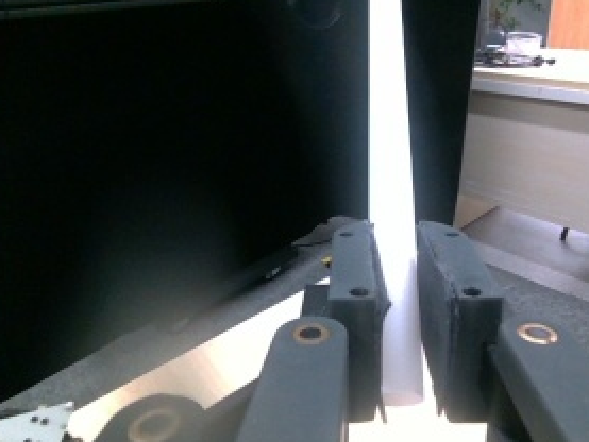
Estimate the camera's range to the spot at pixel (x=28, y=285). (in feet)
About 4.1 ft
How far are the spot at pixel (x=41, y=264) and the spot at pixel (x=545, y=60) from each other, in feet?
About 5.8 ft
What's the camera's distance to the spot at pixel (x=86, y=383), in feet?
About 4.9 ft
Distance of the spot at pixel (x=349, y=120) from the lens, in feet?
About 6.0 ft
